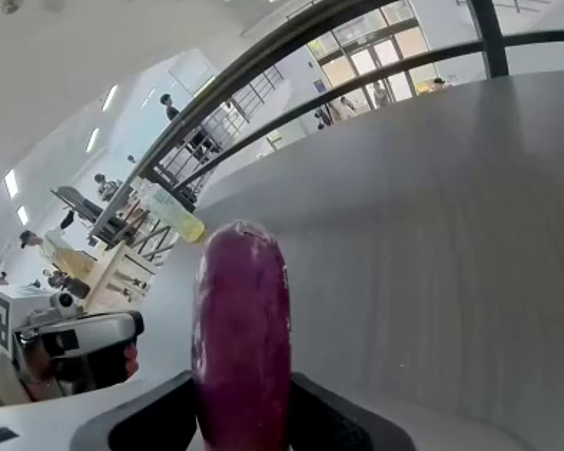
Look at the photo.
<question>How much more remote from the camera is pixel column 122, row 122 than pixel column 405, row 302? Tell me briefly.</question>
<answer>13.8 feet.</answer>
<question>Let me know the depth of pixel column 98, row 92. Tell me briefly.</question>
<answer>7.5 feet or so.</answer>
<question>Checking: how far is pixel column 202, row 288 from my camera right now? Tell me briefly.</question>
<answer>Around 0.3 feet.</answer>
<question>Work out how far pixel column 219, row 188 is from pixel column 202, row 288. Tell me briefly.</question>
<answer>Looks like 2.2 feet.</answer>
